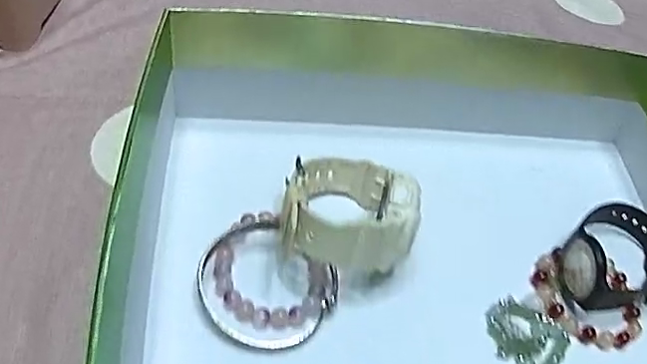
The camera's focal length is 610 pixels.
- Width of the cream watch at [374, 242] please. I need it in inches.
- Looks like 2.3 in.
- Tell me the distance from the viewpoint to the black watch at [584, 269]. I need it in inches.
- About 10.9 in.
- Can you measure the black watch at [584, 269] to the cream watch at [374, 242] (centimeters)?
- Looks like 10.3 cm.
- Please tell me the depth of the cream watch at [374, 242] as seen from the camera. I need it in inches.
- Approximately 9.9 in.
